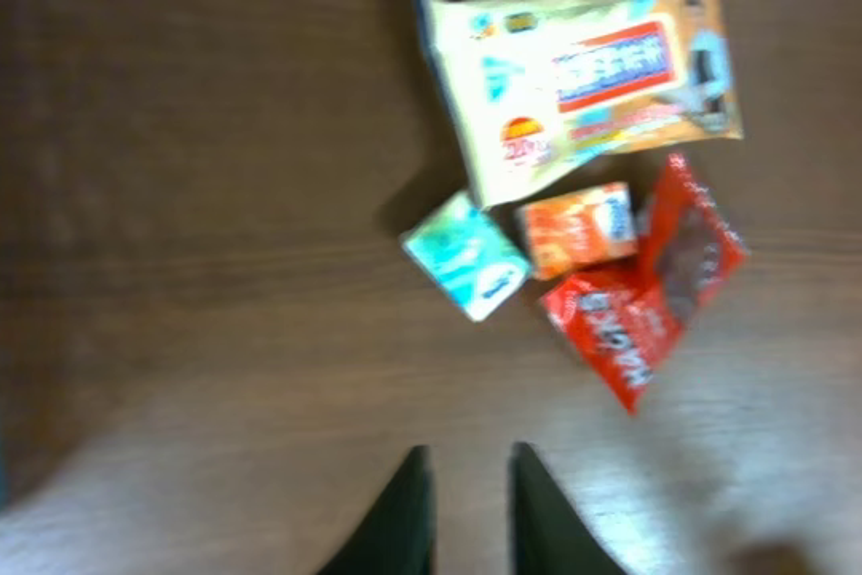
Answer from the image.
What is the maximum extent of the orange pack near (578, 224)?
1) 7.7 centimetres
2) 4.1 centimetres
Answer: 1
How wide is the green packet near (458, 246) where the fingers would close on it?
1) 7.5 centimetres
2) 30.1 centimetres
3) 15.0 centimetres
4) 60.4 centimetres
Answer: 1
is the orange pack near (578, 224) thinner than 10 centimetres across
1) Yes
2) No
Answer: 1
